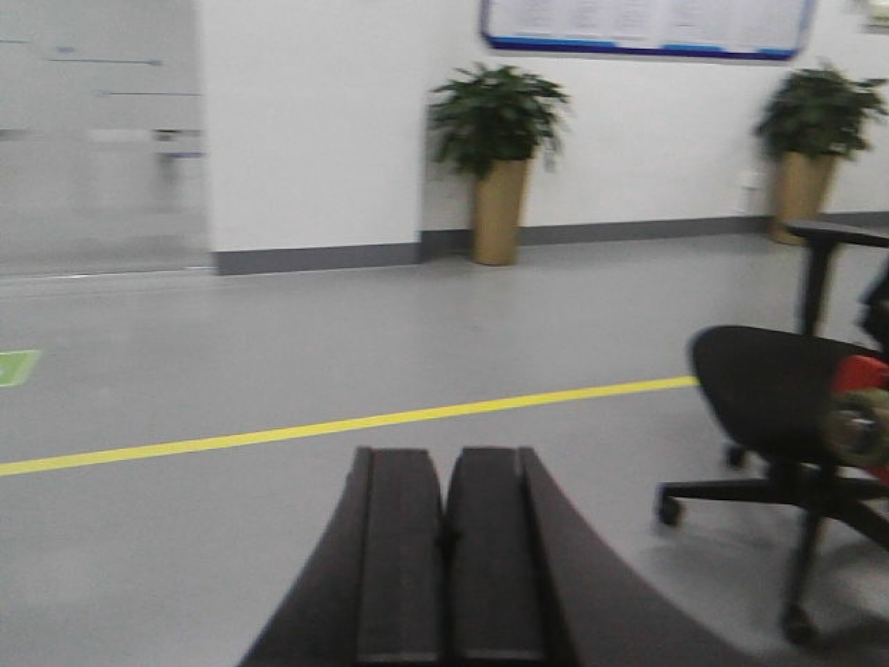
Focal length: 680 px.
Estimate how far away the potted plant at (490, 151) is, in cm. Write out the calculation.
Real size ≈ 96.1 cm
Opposite edges: (472, 254), (506, 65)
Size in the image = √((506 − 472)² + (254 − 65)²) = 192 px
Distance = focal length × real size / size in the image = 680 × 96.1 / 192 = 340.4 cm
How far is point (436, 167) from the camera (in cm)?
352.5
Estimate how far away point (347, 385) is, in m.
2.196
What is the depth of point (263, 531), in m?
1.531
